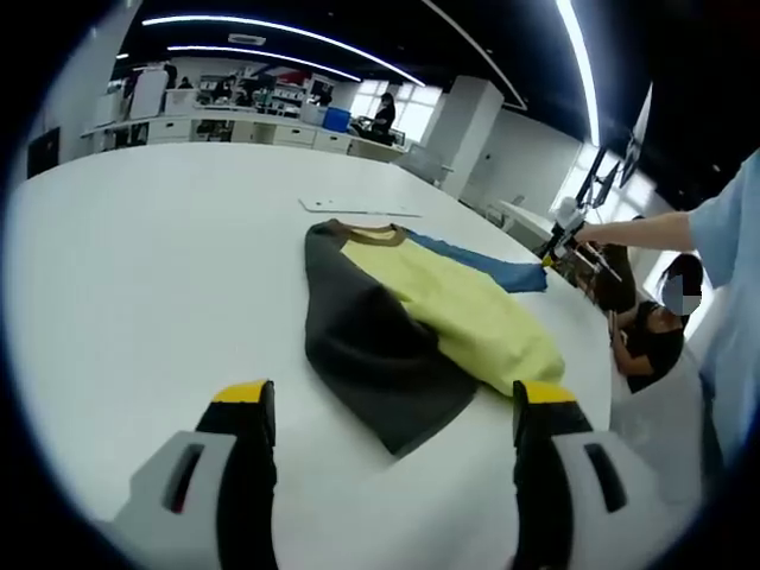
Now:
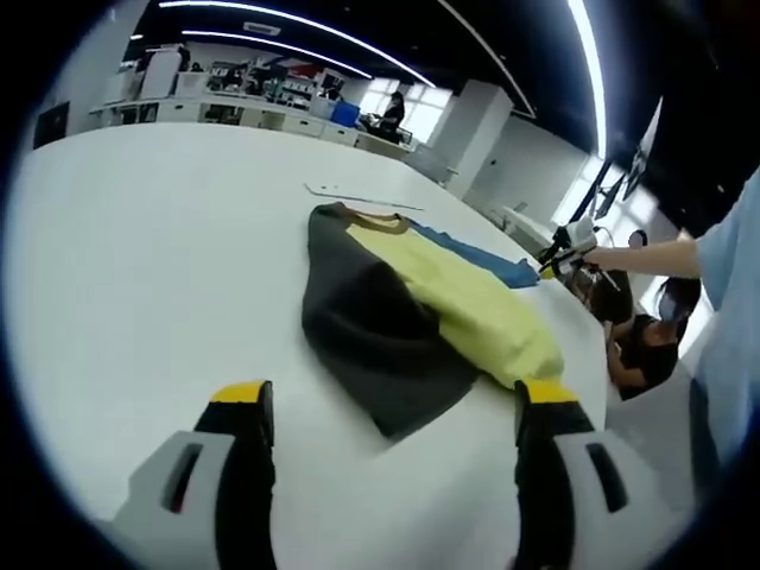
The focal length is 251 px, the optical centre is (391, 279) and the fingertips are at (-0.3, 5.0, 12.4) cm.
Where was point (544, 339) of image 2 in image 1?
[543, 345]
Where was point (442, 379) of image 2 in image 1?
[442, 394]
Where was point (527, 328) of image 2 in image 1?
[526, 335]
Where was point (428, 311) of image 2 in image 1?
[426, 329]
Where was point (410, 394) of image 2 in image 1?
[413, 411]
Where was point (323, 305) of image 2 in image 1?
[324, 333]
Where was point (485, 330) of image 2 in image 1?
[483, 343]
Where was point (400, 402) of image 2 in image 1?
[404, 420]
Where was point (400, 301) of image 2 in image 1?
[398, 321]
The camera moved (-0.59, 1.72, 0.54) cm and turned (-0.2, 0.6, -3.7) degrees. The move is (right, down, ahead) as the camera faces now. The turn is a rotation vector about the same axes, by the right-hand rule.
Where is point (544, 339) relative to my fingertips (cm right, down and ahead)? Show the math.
Same point in image 1: (543, 345)
Lens distortion: too large to triangulate
Depth by eye ~ 22.4 cm
Right of the camera ~ 16.1 cm
Down from the camera ~ 6.3 cm
Offset = (right, down, depth) - fingertips = (16.1, 6.3, 22.4) - (-0.3, 5.0, 12.4) = (16.4, 1.3, 10.0) cm
If I closed now, would that point be between the fingertips? no
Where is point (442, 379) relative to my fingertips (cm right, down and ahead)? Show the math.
Same point in image 1: (442, 394)
Lens distortion: too large to triangulate
Depth by eye ~ 18.4 cm
Right of the camera ~ 4.0 cm
Down from the camera ~ 7.9 cm
Offset = (right, down, depth) - fingertips = (4.0, 7.9, 18.4) - (-0.3, 5.0, 12.4) = (4.3, 2.9, 6.0) cm
If I closed now, would that point be between the fingertips? no
